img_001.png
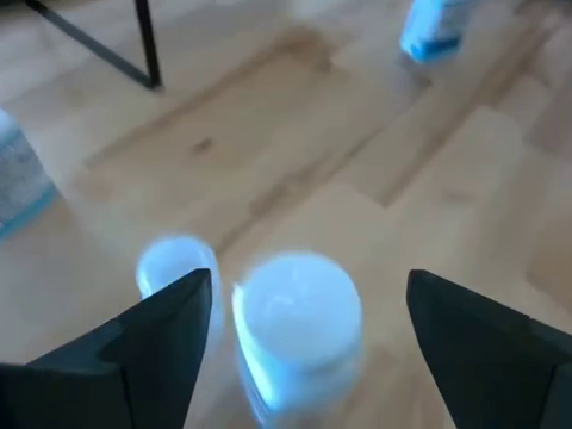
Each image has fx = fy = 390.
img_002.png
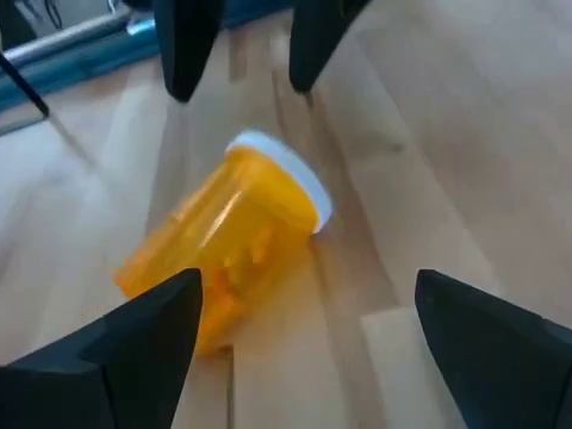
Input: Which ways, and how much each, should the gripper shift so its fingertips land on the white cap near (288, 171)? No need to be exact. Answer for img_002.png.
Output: 1 cm to the left, 3 cm up and 3 cm forward
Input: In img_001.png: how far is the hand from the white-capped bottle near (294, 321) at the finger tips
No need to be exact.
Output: 2 cm
